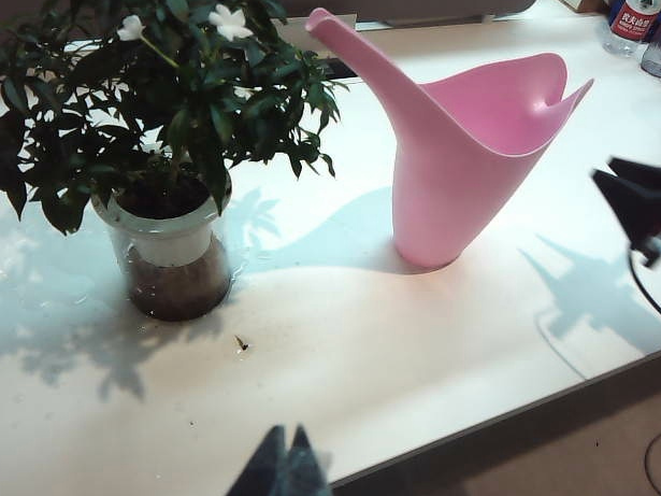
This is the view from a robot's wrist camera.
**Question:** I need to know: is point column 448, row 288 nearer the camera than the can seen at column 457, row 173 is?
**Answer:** No.

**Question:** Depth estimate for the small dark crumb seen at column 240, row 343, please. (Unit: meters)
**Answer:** 0.474 meters.

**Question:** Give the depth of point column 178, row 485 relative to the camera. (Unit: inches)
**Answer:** 15.3 inches.

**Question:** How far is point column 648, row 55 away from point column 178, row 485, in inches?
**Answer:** 42.7 inches.

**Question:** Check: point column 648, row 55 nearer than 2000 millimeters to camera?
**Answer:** Yes.

